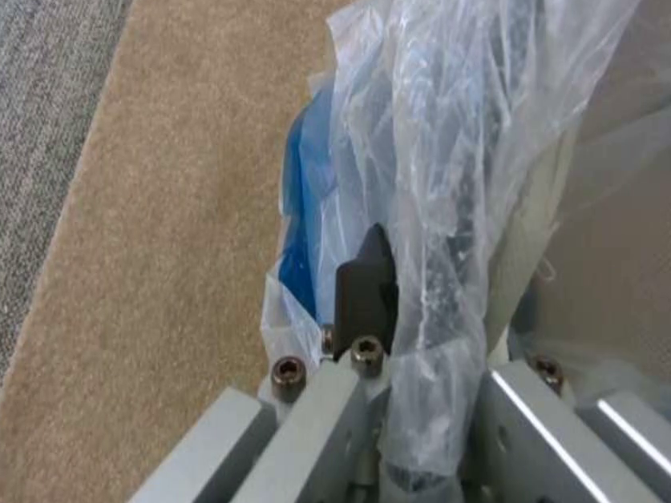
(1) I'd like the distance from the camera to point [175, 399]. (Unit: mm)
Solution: 337
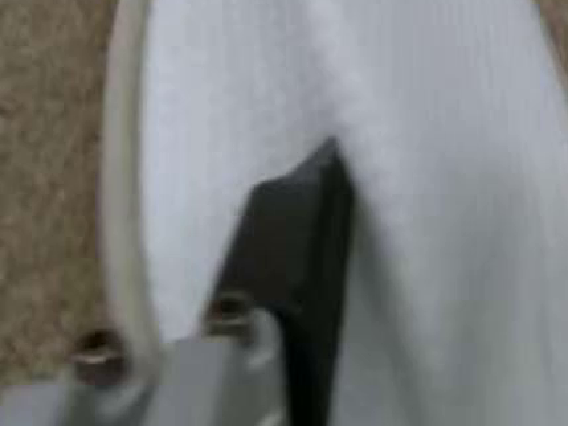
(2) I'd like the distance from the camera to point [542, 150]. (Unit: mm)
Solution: 148
